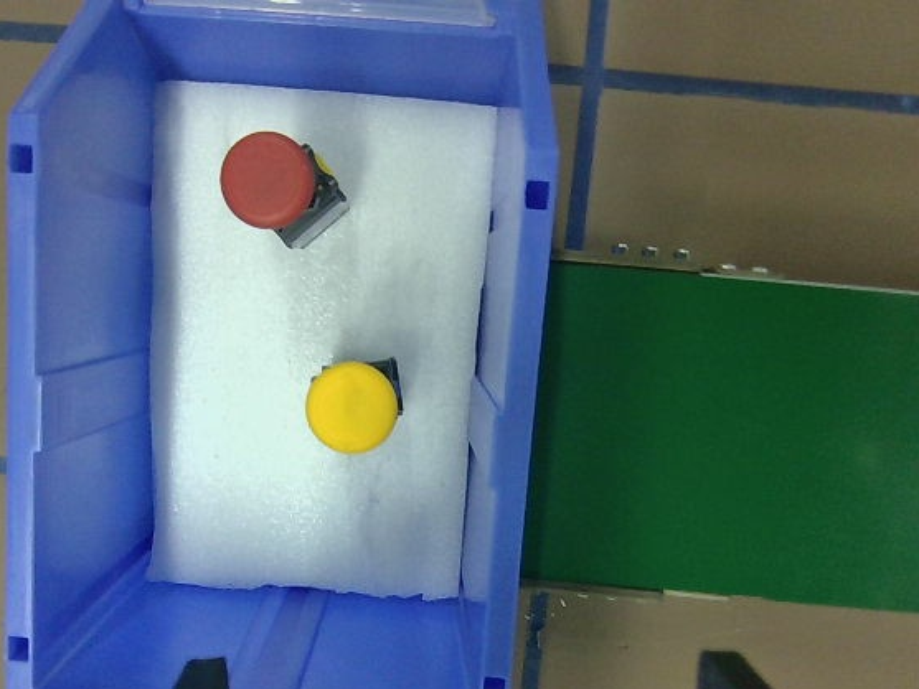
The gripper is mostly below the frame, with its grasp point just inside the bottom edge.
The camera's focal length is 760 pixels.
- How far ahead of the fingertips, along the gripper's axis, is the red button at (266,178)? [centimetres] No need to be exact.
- 16 centimetres
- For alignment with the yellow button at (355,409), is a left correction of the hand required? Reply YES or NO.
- YES
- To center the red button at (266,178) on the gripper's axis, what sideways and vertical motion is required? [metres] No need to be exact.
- left by 0.07 metres and up by 0.13 metres
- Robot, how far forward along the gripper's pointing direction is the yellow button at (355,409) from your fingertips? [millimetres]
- 162 millimetres
